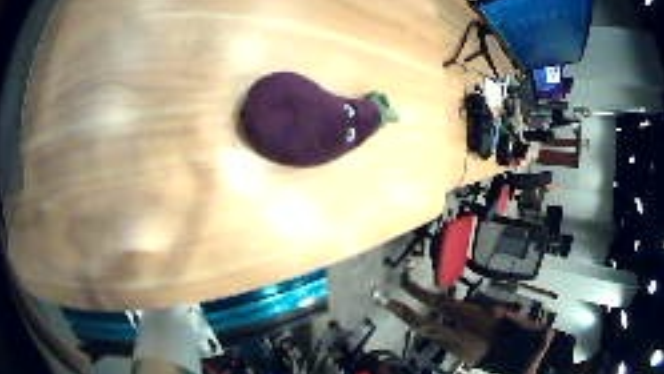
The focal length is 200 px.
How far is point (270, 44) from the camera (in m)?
0.20
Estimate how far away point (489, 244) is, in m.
2.98
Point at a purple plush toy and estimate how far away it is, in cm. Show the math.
Position in the image: (302, 126)
Opposite edges: (294, 165), (320, 89)
Span in the image = √((320 - 294)² + (165 - 89)²) = 80 px
Real span ≈ 7.2 cm
Distance = focal length × real span / span in the image = 200 × 7.2 / 80 = 18.0 cm
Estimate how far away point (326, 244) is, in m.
0.27
